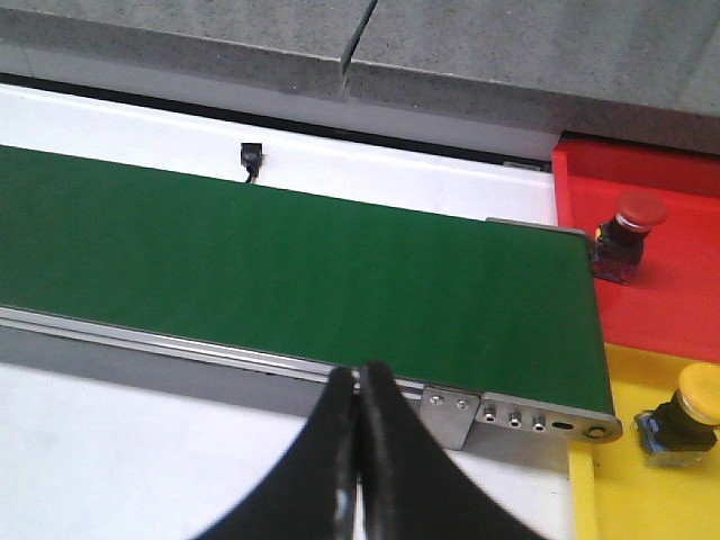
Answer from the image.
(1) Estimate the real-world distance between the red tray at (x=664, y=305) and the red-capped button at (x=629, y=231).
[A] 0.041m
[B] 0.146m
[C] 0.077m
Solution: C
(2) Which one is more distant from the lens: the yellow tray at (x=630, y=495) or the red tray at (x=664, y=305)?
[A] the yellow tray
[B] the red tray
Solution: B
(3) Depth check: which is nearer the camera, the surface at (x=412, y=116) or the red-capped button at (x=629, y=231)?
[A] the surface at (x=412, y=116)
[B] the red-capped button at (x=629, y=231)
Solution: B
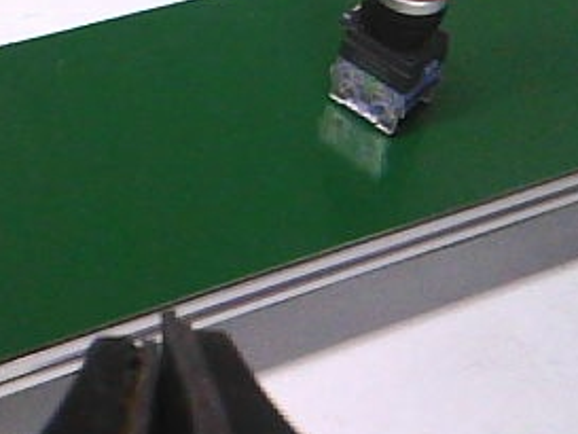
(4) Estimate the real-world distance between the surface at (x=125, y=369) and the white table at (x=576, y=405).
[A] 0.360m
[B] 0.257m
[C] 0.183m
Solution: A
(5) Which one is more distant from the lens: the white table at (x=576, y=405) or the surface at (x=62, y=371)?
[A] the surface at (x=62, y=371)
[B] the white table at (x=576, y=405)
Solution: B
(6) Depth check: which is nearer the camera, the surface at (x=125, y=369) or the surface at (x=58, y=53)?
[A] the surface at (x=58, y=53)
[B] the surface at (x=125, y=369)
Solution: B
